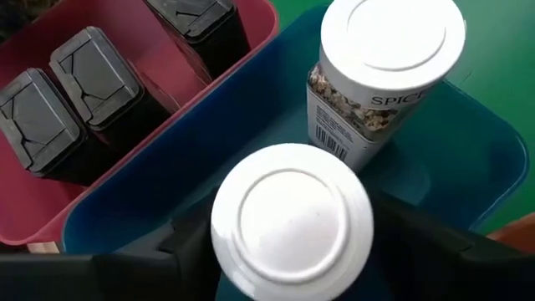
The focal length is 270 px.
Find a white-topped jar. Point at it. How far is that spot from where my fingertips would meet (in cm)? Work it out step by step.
Where the fingertips would meet: at (295, 200), depth ≈ 11.0 cm
White-topped jar: at (291, 221), depth ≈ 7.4 cm
Ahead = object depth − fingertip depth = 7.4 − 11.0 = -3.6 cm
Right of the fingertips ≈ -0.4 cm
Down from the fingertips ≈ 0.0 cm
Straight-line distance = √(ahead² + right² + down²) = √((-3.6)² + (-0.4)² + 0.0²) = 3.6 cm
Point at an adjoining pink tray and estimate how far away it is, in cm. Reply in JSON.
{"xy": [180, 79], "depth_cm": 22.5}
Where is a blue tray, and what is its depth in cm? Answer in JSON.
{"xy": [468, 167], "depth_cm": 14.3}
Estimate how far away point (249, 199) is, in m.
0.077
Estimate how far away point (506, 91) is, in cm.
18.0
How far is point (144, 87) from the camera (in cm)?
13.3
